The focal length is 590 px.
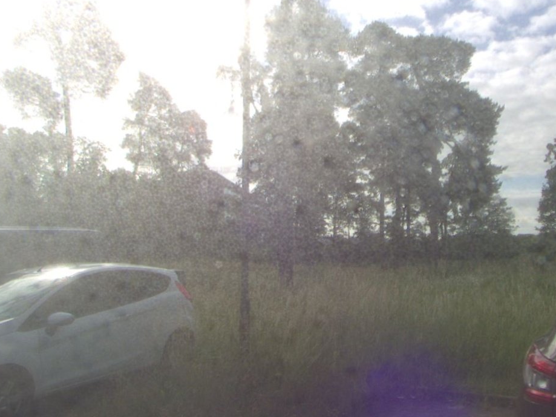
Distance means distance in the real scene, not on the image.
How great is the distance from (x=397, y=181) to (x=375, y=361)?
49604 millimetres

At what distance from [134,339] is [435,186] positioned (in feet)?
143

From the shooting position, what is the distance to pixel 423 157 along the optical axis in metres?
46.4

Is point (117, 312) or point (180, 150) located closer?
point (117, 312)

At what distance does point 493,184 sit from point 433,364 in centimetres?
4269

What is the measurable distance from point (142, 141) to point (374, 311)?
63670 millimetres

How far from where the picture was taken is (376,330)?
7.39 m

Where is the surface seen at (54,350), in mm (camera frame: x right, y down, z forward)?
(-2277, 1388, 6058)

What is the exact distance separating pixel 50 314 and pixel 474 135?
146 ft

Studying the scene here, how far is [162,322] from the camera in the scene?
289 inches

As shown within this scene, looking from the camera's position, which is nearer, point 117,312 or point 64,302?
point 117,312

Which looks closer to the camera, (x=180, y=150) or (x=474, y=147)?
(x=474, y=147)

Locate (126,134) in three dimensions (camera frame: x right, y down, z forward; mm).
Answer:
(-17290, -8036, 69826)

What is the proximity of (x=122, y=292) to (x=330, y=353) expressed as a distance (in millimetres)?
3393

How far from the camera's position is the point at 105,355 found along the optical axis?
21.6 feet

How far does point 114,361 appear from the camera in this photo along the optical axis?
6680mm

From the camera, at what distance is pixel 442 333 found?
7642 millimetres

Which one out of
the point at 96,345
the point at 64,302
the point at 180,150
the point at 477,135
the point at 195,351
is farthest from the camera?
the point at 180,150

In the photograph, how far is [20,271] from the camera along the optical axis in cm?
702

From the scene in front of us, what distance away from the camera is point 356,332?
6.99 metres

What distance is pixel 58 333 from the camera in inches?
241

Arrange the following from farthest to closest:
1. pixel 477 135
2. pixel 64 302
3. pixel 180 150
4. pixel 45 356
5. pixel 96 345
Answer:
pixel 180 150 > pixel 477 135 > pixel 64 302 > pixel 96 345 > pixel 45 356

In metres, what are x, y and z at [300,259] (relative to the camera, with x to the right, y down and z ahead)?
(1.87, 3.86, 46.74)
